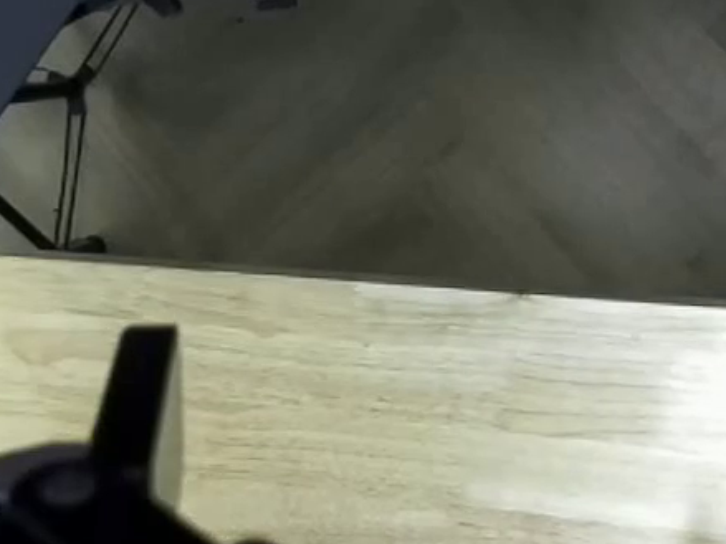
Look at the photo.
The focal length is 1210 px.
### which is nearer, the bench at pixel (478,372) or the point at (144,33)
the bench at pixel (478,372)

### Which lies at a shorter distance from the camera: the point at (531,273) or the point at (657,331)?
the point at (657,331)

### How far does the point at (177,156) lie from the point of view of this shot?
154.8 cm

### Estimate the distance from the camera to the point at (447,386).
76.1 cm

### Who is nearer to the camera, the point at (329,359) or the point at (376,169)?
the point at (329,359)

